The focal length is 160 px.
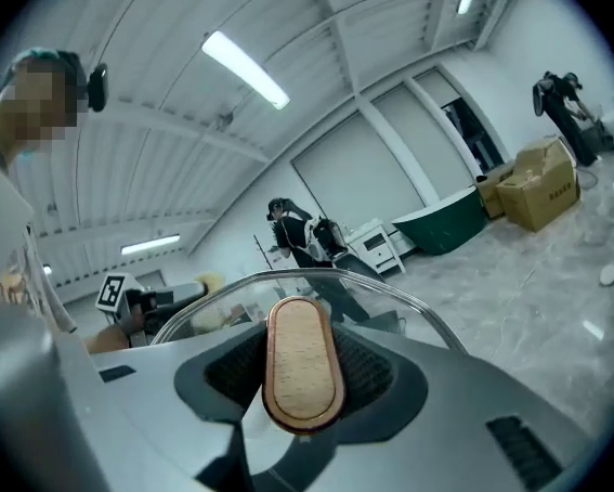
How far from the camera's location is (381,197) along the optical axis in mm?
2576

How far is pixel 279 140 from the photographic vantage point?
2625 millimetres

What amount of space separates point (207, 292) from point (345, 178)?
2918 mm

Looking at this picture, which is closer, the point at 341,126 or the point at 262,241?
the point at 341,126

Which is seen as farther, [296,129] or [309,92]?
[296,129]

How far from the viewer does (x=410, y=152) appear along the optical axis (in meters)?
2.150

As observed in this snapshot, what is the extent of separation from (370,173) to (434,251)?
159.5 cm

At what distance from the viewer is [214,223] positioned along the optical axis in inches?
152.16

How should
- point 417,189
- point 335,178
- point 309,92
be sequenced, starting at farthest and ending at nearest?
point 335,178, point 417,189, point 309,92

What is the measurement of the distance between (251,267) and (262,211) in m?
1.293

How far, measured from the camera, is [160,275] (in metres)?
3.550

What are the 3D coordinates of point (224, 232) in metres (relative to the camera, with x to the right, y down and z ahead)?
(-2.035, -0.334, 3.783)

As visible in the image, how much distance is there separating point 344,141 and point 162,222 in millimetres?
3669

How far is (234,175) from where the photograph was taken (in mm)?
2885

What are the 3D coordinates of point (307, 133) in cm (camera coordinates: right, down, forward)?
(1.0, -207.9, 268.8)

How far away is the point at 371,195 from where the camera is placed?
2625 millimetres

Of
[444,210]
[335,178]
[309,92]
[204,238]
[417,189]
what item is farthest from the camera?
[204,238]

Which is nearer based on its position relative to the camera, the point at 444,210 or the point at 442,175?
the point at 444,210

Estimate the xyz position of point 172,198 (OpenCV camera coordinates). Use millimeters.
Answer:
(-2346, -824, 2317)

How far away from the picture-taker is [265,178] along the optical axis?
3142mm

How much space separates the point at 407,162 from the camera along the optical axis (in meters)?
2.200

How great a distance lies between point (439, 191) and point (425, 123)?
119.7cm

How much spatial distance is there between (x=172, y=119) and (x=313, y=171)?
232.1 centimetres
